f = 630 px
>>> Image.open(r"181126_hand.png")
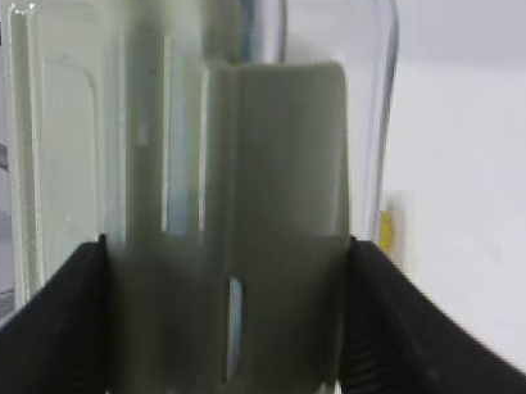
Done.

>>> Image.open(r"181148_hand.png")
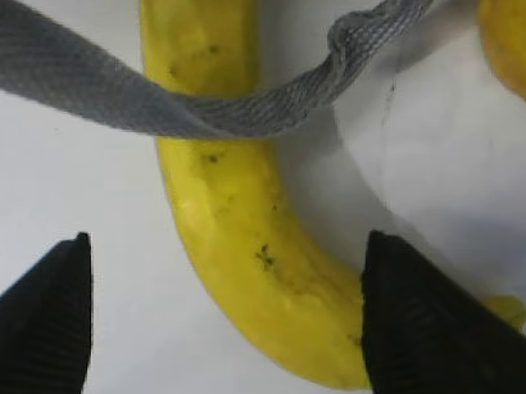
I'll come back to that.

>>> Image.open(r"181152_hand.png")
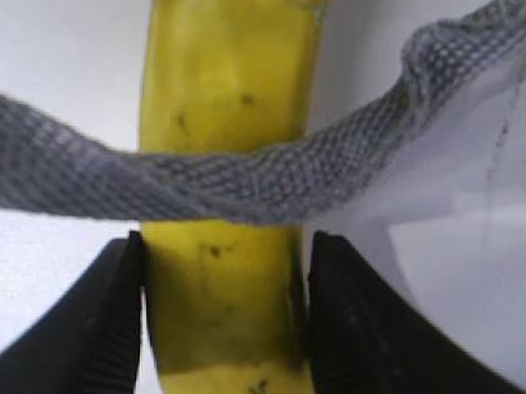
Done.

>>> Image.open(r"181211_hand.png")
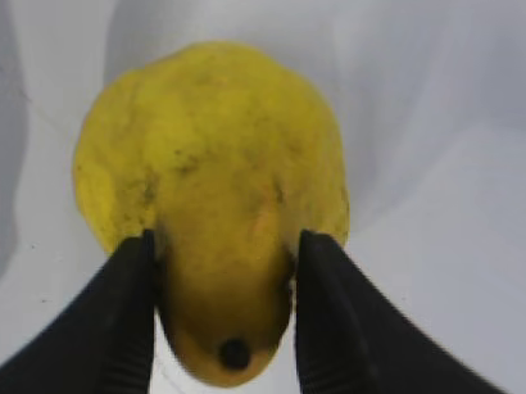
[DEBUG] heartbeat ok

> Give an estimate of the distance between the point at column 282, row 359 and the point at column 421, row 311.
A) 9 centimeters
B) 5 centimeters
B) 5 centimeters
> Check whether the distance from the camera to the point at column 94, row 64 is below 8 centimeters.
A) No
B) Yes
A) No
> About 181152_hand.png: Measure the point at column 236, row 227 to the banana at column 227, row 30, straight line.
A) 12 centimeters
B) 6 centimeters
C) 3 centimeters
C) 3 centimeters
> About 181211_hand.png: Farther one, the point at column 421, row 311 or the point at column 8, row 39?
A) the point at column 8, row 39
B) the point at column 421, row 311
B) the point at column 421, row 311
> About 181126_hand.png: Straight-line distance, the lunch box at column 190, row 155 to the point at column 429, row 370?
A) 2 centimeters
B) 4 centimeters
B) 4 centimeters
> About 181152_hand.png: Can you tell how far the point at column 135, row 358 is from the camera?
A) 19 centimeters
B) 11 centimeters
B) 11 centimeters
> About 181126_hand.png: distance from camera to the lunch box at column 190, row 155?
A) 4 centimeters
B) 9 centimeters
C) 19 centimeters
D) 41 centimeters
B) 9 centimeters
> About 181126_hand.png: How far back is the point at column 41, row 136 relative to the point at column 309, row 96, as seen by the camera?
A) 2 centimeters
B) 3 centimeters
B) 3 centimeters
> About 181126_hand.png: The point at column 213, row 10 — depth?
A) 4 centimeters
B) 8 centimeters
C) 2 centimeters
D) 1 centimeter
B) 8 centimeters
